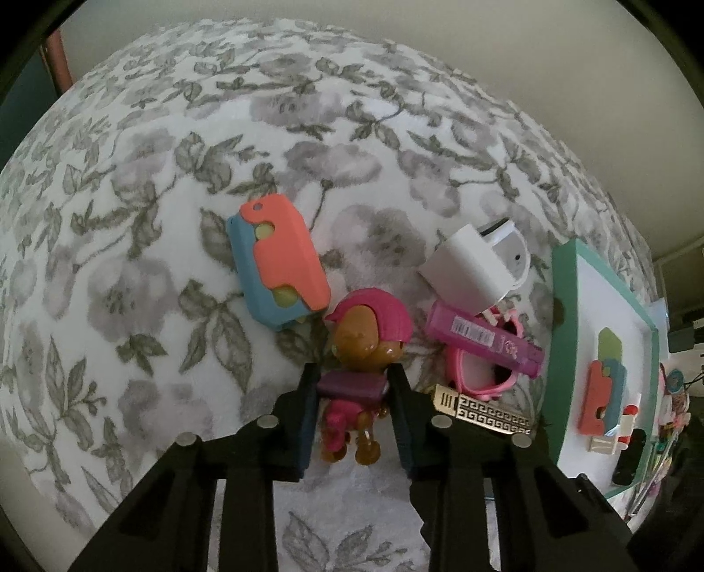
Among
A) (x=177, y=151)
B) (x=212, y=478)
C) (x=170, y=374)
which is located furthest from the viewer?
(x=177, y=151)

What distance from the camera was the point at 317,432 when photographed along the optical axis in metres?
0.125

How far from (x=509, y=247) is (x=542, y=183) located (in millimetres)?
134

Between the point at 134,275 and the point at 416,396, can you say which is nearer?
the point at 416,396

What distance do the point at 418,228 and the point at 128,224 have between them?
7.94 inches

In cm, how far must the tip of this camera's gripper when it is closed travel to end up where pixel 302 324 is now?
3.6

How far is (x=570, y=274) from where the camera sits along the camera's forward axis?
0.548ft

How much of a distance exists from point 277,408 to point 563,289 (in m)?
0.224

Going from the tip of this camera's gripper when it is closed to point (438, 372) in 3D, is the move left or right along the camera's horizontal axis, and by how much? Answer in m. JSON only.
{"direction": "right", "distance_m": 0.052}

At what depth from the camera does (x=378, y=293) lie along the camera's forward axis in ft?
0.389

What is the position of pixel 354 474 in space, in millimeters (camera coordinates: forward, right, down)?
(125, 2, 93)

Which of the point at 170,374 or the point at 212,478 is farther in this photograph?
the point at 170,374

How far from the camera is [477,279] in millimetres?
126

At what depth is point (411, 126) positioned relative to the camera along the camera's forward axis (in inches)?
7.89

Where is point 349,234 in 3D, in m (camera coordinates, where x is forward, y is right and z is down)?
(0.161, -0.001, -0.041)

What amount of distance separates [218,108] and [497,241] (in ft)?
0.776

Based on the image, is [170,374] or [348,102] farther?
[348,102]

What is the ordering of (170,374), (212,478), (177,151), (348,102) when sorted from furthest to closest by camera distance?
1. (348,102)
2. (177,151)
3. (170,374)
4. (212,478)

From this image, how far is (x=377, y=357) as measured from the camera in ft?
0.355

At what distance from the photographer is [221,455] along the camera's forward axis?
6.6cm

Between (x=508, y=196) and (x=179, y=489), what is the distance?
0.284 meters

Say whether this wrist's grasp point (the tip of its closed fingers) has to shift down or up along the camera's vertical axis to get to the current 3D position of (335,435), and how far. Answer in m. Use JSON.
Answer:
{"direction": "down", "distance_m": 0.018}

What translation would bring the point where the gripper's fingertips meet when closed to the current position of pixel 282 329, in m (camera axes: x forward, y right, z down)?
(0.007, -0.035, -0.020)

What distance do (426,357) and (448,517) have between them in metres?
0.111

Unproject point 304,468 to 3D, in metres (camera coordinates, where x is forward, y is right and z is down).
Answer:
(0.070, -0.014, 0.050)

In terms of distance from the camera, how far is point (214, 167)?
0.510 ft

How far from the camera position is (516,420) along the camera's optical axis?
0.426 ft
